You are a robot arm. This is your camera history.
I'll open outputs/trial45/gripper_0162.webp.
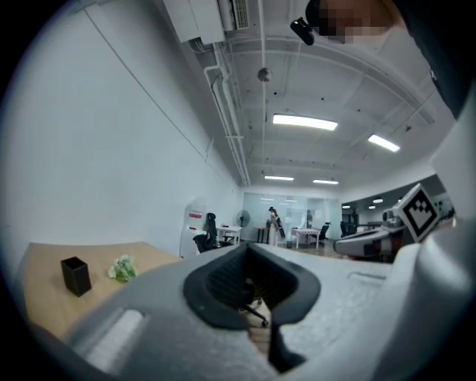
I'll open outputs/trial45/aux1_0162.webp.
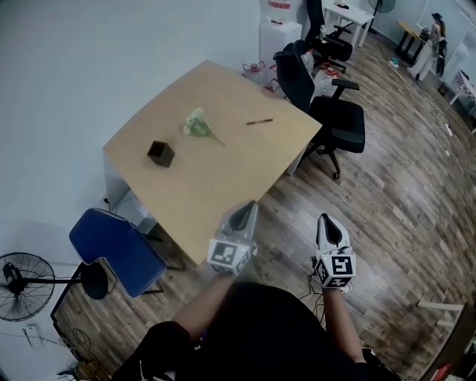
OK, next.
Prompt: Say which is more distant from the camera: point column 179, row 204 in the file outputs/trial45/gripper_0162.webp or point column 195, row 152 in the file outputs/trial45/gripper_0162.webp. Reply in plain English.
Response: Of point column 179, row 204 in the file outputs/trial45/gripper_0162.webp and point column 195, row 152 in the file outputs/trial45/gripper_0162.webp, the more distant from the viewpoint is point column 195, row 152 in the file outputs/trial45/gripper_0162.webp.

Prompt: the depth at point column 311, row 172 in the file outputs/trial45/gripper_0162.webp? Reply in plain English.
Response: The distance between the lens and point column 311, row 172 in the file outputs/trial45/gripper_0162.webp is 17.3 feet.

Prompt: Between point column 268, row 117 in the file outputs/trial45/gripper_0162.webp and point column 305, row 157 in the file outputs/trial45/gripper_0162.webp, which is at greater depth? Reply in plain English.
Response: Looking at point column 268, row 117 in the file outputs/trial45/gripper_0162.webp and point column 305, row 157 in the file outputs/trial45/gripper_0162.webp, the one further back is point column 305, row 157 in the file outputs/trial45/gripper_0162.webp.

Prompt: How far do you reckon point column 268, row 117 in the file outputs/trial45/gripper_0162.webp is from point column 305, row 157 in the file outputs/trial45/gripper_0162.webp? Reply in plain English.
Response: The distance from point column 268, row 117 in the file outputs/trial45/gripper_0162.webp to point column 305, row 157 in the file outputs/trial45/gripper_0162.webp is 8.6 feet.

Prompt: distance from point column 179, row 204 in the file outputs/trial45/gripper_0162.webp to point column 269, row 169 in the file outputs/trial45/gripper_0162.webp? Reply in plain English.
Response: The segment joining point column 179, row 204 in the file outputs/trial45/gripper_0162.webp and point column 269, row 169 in the file outputs/trial45/gripper_0162.webp has a length of 15.8 feet.

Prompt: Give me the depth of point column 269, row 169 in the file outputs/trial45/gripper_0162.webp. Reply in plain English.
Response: The estimated depth of point column 269, row 169 in the file outputs/trial45/gripper_0162.webp from the camera is 18.2 feet.

